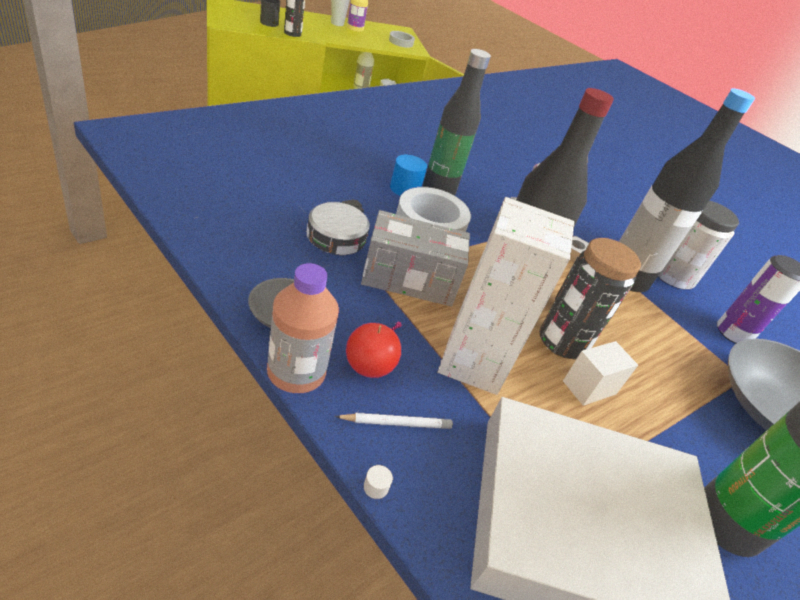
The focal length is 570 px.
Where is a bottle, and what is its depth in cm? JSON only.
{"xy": [457, 128], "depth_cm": 88.2}
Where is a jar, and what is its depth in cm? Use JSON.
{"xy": [589, 297], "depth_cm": 66.3}
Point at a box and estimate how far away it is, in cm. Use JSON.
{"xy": [416, 258], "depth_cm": 71.5}
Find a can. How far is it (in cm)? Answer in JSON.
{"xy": [337, 228], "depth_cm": 77.8}
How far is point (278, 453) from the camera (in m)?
1.592
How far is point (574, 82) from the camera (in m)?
1.559
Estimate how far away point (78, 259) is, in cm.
196.4
